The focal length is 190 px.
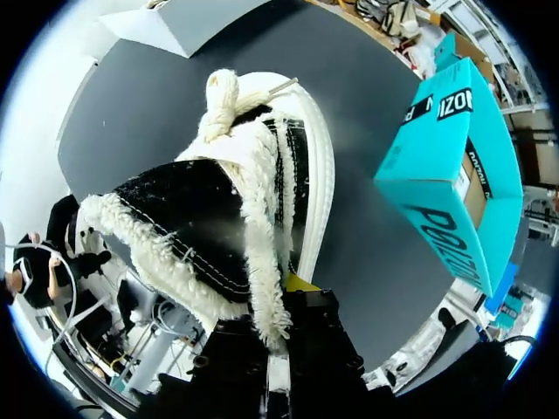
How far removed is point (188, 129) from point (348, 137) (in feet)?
0.811

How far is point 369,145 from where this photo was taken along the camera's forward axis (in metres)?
0.255

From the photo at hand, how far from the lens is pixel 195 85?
0.763ft

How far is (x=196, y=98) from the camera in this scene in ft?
0.774

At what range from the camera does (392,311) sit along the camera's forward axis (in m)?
0.297

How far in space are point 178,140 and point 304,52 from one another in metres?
0.256

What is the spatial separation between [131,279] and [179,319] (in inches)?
14.59

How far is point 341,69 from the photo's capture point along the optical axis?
23.8 cm

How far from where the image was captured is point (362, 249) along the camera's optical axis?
10.80 inches

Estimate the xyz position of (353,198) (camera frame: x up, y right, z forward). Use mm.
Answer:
(13, 112, 264)

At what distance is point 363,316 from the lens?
29.4 cm

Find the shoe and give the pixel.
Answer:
(219, 219)

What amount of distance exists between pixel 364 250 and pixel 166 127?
1.256 ft

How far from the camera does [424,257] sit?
0.285 m

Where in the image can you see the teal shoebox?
(454, 175)

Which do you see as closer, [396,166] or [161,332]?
[396,166]

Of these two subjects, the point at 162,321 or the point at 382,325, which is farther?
the point at 162,321

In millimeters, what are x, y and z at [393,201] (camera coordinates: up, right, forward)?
(9, 184, 256)

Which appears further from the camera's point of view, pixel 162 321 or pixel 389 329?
pixel 162 321
